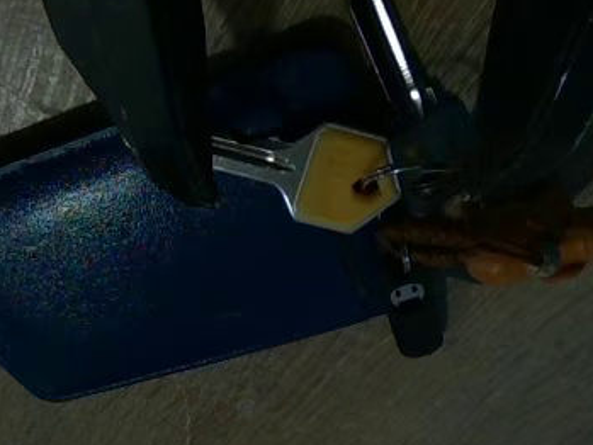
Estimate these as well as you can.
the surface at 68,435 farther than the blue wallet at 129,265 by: 52mm
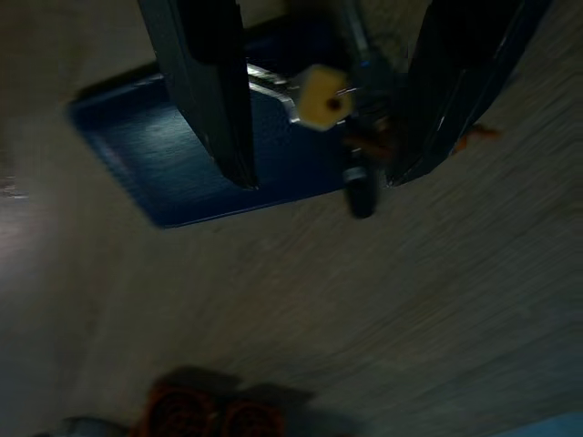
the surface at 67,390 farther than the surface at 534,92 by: 231mm
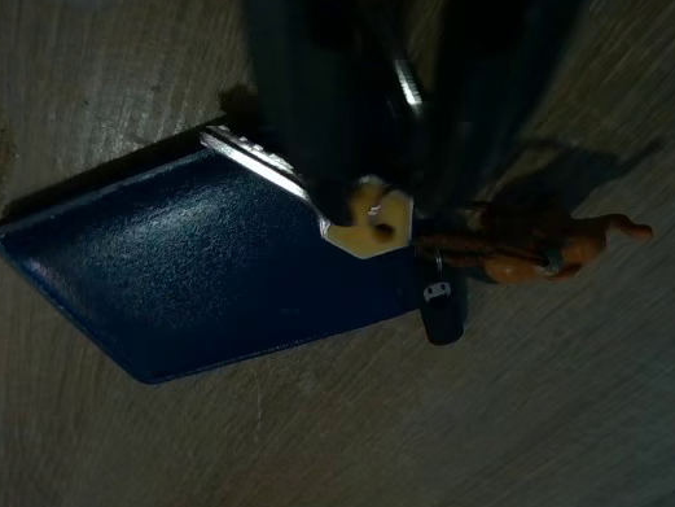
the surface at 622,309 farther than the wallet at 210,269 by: 31mm
